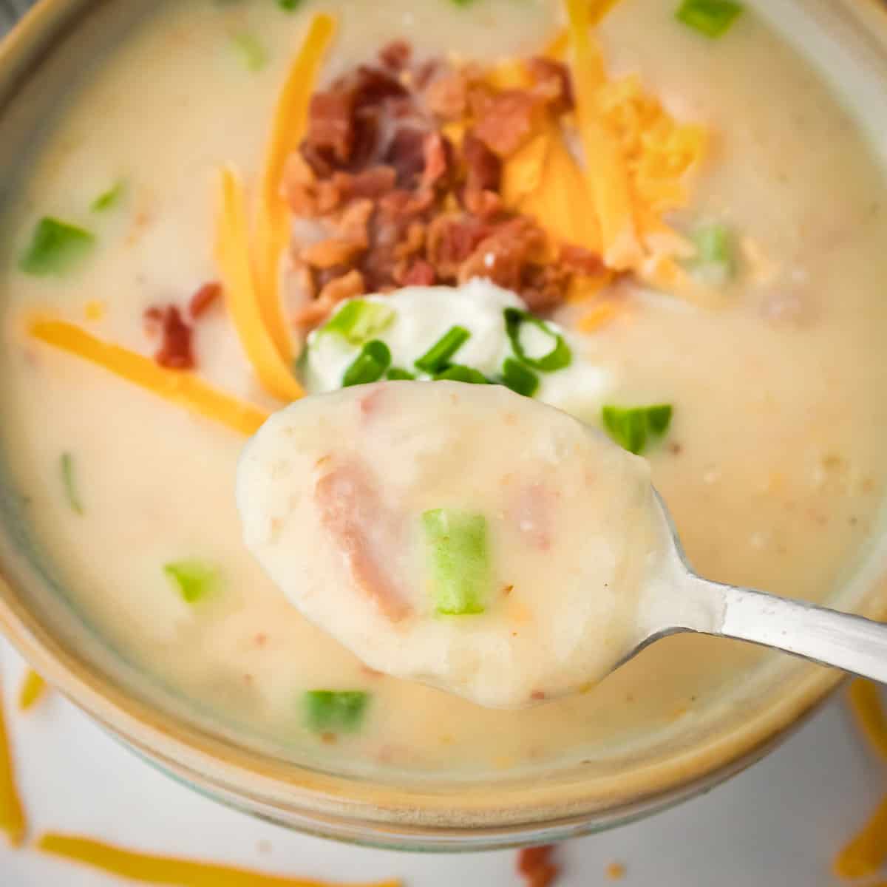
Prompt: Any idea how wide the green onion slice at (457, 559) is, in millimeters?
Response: about 8 millimeters

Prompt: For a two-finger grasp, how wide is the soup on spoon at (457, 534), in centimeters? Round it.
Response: about 4 centimeters

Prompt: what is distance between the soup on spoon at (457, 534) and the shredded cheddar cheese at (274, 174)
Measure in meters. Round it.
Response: about 0.10 meters

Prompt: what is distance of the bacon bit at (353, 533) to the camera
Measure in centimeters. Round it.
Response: about 22 centimeters

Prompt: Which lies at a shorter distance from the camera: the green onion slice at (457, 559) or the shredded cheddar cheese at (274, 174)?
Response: the green onion slice

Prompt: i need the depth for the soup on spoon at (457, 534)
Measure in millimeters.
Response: about 216 millimeters

